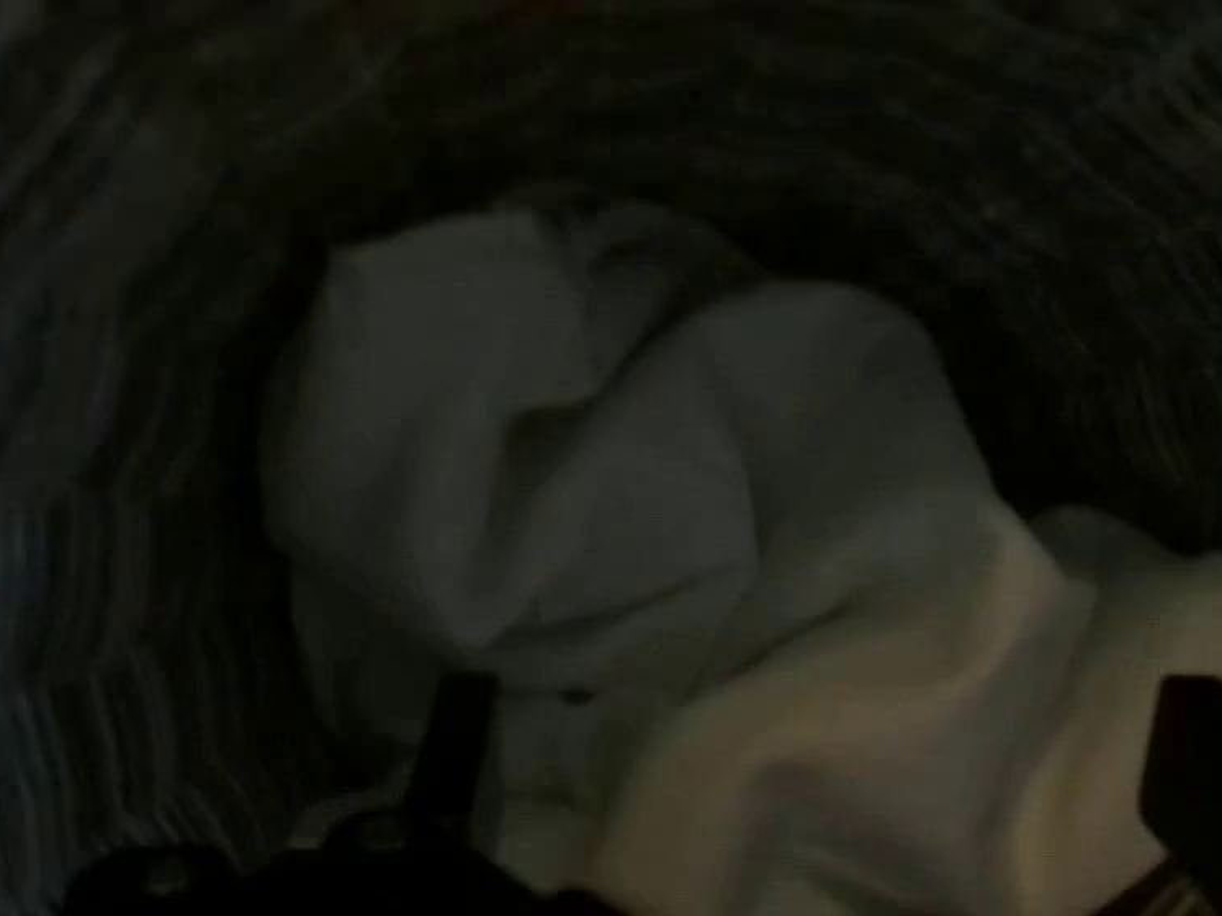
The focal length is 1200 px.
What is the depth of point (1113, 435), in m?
0.273
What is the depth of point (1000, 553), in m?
0.237
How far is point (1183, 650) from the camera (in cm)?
23.2
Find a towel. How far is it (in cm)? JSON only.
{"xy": [630, 496], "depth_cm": 26.7}
